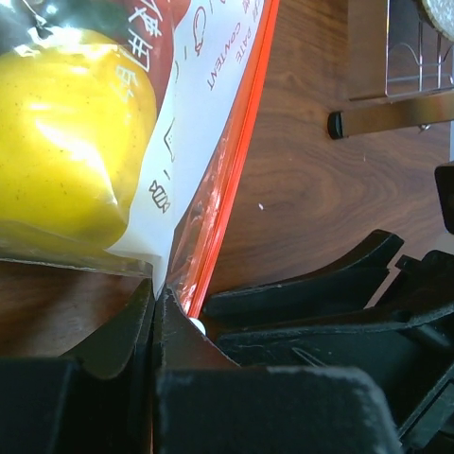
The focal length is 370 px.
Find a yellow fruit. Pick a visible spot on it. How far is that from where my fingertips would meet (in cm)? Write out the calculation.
Where the fingertips would meet: at (157, 291), depth ≈ 14.8 cm
Yellow fruit: at (40, 142), depth ≈ 9.6 cm
Forward = object depth - fingertip depth = 9.6 - 14.8 = -5.2 cm
Right of the fingertips ≈ -2.8 cm
Down from the fingertips ≈ -4.7 cm
Straight-line distance = √(forward² + right² + down²) = √((-5.2)² + (-2.8)² + (-4.7)²) = 7.5 cm
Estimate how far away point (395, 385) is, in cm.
15.8
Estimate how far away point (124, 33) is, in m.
0.105
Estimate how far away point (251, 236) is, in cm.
24.6
